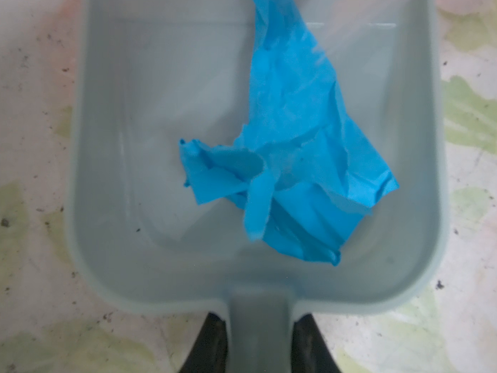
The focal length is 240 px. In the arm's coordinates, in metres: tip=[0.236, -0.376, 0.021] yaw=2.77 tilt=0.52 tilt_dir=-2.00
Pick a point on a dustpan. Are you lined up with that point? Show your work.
Dustpan: pixel (174, 86)
Spot straight below the gripper: (257, 289)
Gap right in the picture ≈ -0.034 m
Gap up in the picture ≈ 0.080 m
Picture right, in the arm's axes = (cos(yaw), sin(yaw)) = (cos(2.77), sin(2.77)) = (-0.932, 0.363)
Picture up, in the arm's axes = (-sin(yaw), cos(yaw)) = (-0.363, -0.932)
Move = gap right * picture right + gap up * picture up = -0.034 * (-0.932, 0.363) + 0.080 * (-0.363, -0.932) = (0.003, -0.087) m
Goal = tip + move = (0.236, -0.376) + (0.003, -0.087) = (0.239, -0.463) m
Length of the move = sqrt(0.003^2 + (-0.087)^2) = 0.087 m
Lined up (within 0.02 m)? 0.087 >= 0.02, so no
